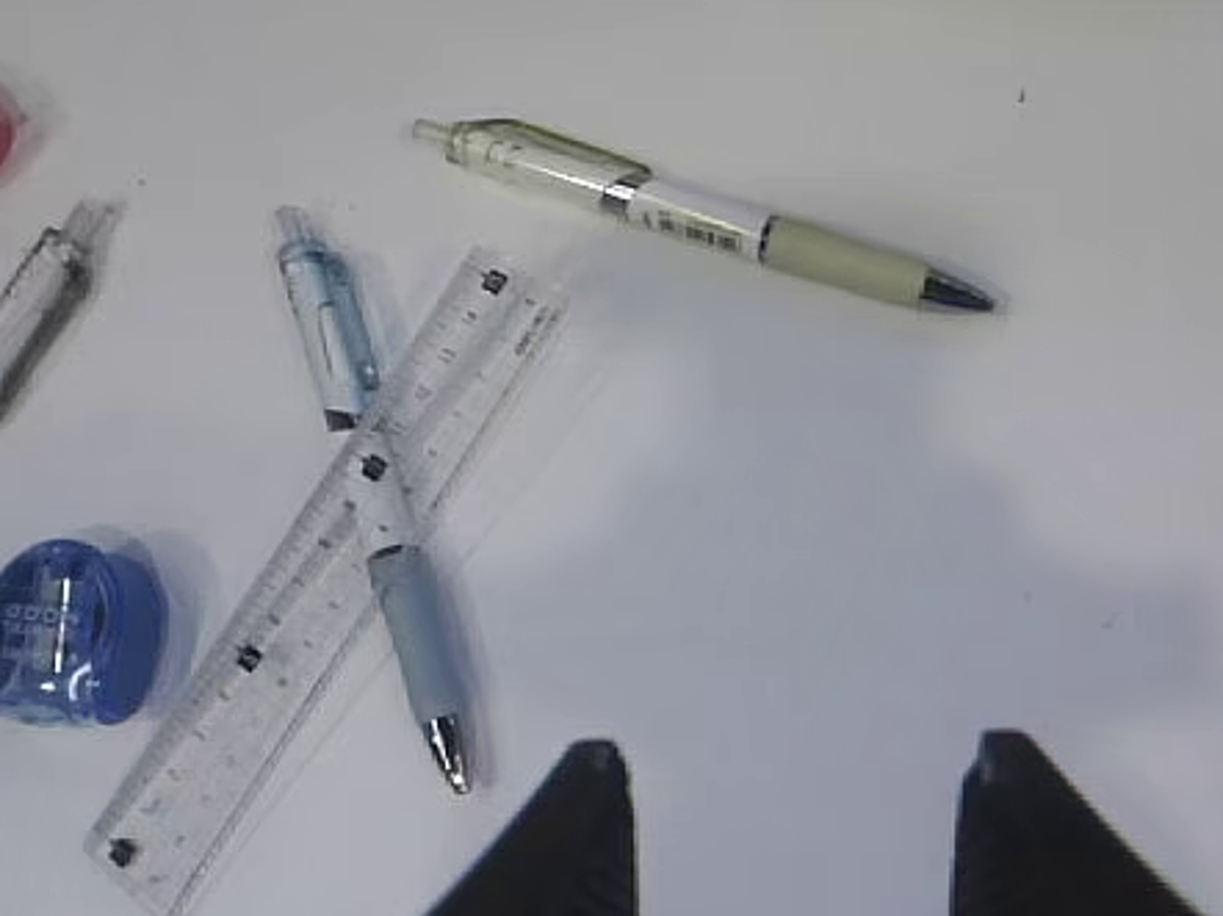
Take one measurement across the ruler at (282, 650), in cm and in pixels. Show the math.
Real span ≈ 16.2 cm
Edge pixels: (126, 890), (526, 278)
Span in pixels = √((526 - 126)² + (890 - 278)²) = 731 px
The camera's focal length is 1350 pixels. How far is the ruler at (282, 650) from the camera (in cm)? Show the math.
Depth = focal length × real span / span in pixels = 1350 × 16.2 / 731 = 29.9 cm
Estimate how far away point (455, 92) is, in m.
0.343
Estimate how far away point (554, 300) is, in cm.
32.2
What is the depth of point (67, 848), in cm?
30.2
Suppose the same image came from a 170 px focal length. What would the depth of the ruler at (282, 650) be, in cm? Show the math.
Depth = focal length × real span / span in pixels = 170 × 16.2 / 731 = 3.8 cm
